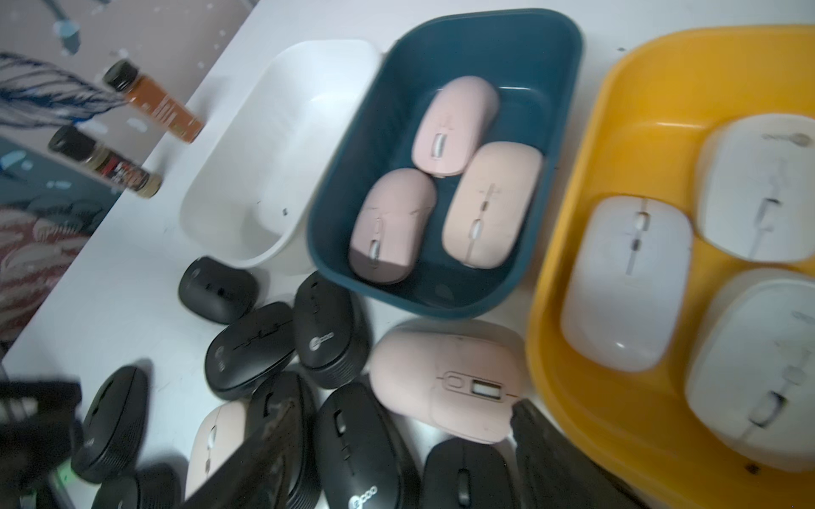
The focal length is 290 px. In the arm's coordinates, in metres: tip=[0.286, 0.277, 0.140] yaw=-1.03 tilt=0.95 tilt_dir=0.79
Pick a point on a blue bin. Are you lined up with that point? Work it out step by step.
Blue bin: at (519, 48)
Spot straight below the gripper: (455, 407)
Offset right in the image ≈ 0.077 m
Offset up in the image ≈ 0.260 m
Image right, in the arm's axes = (cos(yaw), sin(yaw)) = (cos(-1.03), sin(-1.03)) = (0.515, -0.857)
Image up, in the arm's axes = (-sin(yaw), cos(yaw)) = (0.857, 0.515)
Move = offset right × image right + offset up × image up = 0.077 × (0.515, -0.857) + 0.260 × (0.857, 0.515) = (0.262, 0.068) m
Target = tip + move = (0.286, 0.277) + (0.262, 0.068) = (0.548, 0.345) m
Distance to move = √(0.262² + 0.068²) = 0.271 m
Lined up (within 0.02 m)? 0.271 ≥ 0.02, so no
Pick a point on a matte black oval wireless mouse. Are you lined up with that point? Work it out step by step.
Matte black oval wireless mouse: at (117, 412)
Spot straight below the gripper: (455, 407)
Offset right in the image ≈ -0.326 m
Offset up in the image ≈ -0.010 m
Image right, in the arm's axes = (cos(yaw), sin(yaw)) = (cos(-1.03), sin(-1.03)) = (0.515, -0.857)
Image up, in the arm's axes = (-sin(yaw), cos(yaw)) = (0.857, 0.515)
Move = offset right × image right + offset up × image up = -0.326 × (0.515, -0.857) + (-0.010) × (0.857, 0.515) = (-0.176, 0.274) m
Target = tip + move = (0.286, 0.277) + (-0.176, 0.274) = (0.110, 0.551) m
Distance to move = √((-0.176)² + 0.274²) = 0.326 m
Lined up (within 0.02 m)? 0.326 ≥ 0.02, so no
